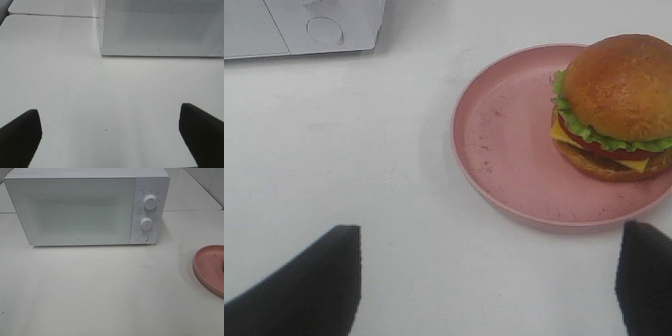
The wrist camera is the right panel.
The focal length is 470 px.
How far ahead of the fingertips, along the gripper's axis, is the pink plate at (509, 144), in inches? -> 12.1
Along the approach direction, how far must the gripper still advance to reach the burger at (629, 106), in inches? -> 8.8
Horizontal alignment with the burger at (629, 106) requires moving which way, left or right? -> right
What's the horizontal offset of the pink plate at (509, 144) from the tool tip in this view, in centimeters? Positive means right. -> +2.5
